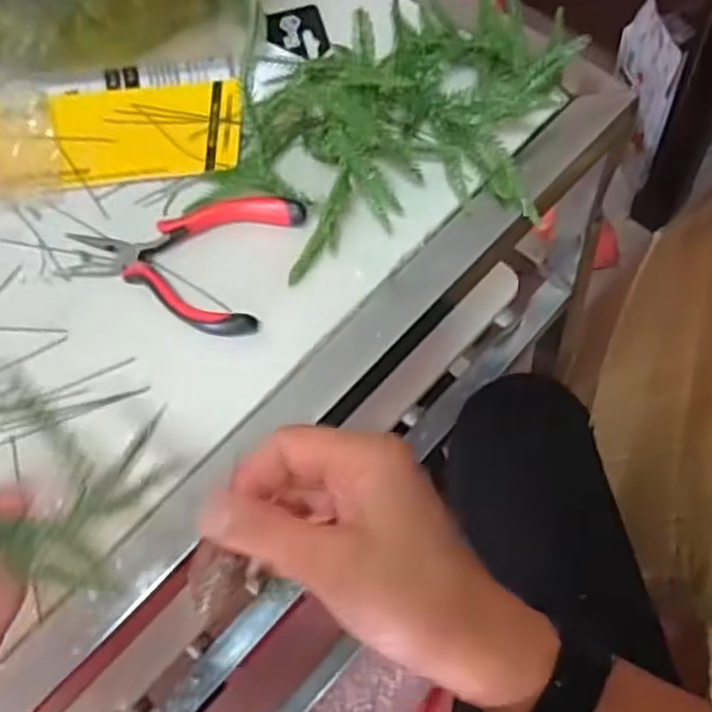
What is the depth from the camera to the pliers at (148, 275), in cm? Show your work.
Opposite edges: (63, 270), (305, 208)
Real span parallel to the image plane ≈ 14.5 cm
Span in pixels = √((305 − 63)² + (270 − 208)²) = 250 px
Focal length ≈ 750 px
Depth = focal length × real span ÷ span in pixels = 750 × 14.5 ÷ 250 = 43.5 cm
